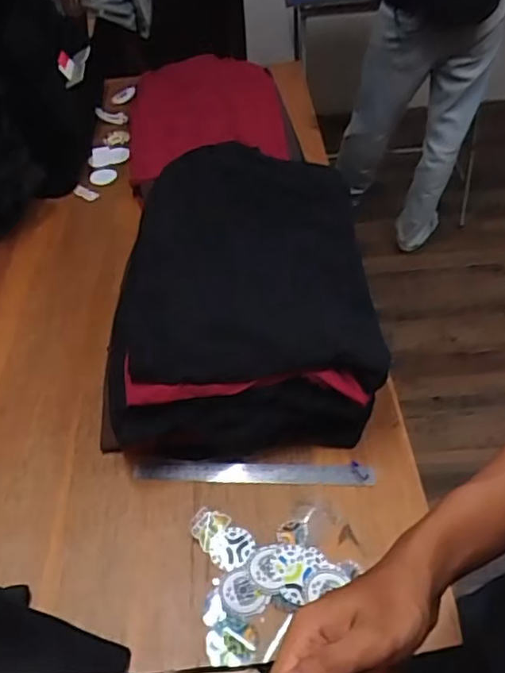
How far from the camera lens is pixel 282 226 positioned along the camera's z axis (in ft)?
3.25

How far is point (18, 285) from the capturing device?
1.04m

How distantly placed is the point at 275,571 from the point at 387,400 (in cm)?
30.1

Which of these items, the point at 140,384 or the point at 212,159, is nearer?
the point at 140,384

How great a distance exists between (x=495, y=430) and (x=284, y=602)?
1.24 m

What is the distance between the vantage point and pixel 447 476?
1649 mm

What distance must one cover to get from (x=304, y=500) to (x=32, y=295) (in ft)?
1.93

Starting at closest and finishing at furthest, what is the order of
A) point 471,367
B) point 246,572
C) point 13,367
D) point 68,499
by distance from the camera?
point 246,572 < point 68,499 < point 13,367 < point 471,367

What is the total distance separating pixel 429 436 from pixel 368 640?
4.913 feet

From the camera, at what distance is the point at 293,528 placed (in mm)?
753

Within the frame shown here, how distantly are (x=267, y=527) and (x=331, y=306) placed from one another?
0.32m

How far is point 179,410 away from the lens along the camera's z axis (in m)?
0.74

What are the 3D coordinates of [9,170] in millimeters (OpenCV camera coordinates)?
(-441, -301, 1089)

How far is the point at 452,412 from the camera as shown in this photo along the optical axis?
1803 mm

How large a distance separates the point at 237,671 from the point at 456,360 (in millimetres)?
1580

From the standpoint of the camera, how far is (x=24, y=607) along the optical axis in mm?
676

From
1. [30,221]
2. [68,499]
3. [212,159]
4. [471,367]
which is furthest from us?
[471,367]

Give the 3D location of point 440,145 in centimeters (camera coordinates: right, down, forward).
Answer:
(60.5, -61.5, 197.3)

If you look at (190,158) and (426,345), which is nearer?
(190,158)

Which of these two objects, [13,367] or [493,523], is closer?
[493,523]

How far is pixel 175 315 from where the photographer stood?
803 mm

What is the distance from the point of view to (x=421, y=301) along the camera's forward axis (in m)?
2.11

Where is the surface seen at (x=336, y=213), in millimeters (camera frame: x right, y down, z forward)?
(135, -198, 979)
